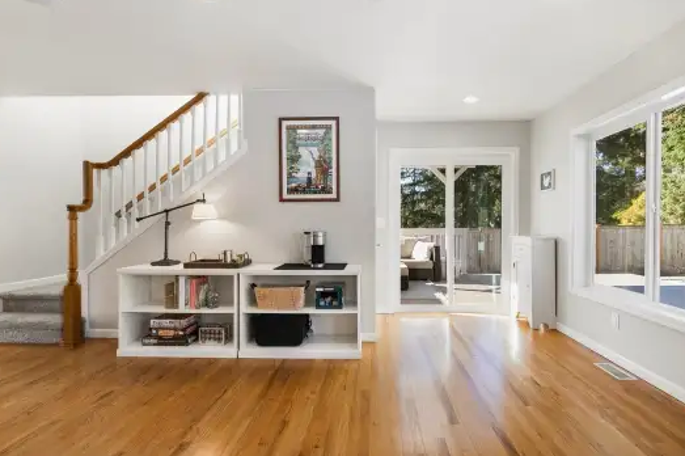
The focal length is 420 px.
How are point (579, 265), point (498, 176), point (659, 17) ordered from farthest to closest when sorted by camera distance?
point (498, 176), point (579, 265), point (659, 17)

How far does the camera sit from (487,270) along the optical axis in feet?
17.2

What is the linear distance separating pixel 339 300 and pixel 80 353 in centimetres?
232

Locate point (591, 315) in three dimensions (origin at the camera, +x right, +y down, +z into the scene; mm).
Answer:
(2257, 789, 3696)

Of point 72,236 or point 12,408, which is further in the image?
point 72,236

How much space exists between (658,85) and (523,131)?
235cm

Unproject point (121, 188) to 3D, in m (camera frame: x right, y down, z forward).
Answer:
(-2.39, -0.43, 4.68)

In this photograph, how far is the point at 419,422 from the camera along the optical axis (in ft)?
7.65

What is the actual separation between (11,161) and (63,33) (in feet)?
7.54

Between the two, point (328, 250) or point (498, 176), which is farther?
point (498, 176)

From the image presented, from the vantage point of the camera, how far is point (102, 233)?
14.1 feet

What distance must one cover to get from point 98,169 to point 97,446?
296cm

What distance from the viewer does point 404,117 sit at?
5.01 metres

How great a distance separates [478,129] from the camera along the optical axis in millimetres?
5175

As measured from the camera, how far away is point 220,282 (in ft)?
13.2

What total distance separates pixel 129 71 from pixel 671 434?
452cm

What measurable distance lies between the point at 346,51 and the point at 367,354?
2.46m

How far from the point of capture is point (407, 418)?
7.82ft

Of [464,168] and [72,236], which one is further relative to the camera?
[464,168]

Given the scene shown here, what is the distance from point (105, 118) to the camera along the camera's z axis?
543 cm

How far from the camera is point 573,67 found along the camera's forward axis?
3.35 m

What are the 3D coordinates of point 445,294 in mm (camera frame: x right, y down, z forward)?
(1333, 847, 5320)

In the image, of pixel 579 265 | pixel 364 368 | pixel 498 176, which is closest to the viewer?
pixel 364 368
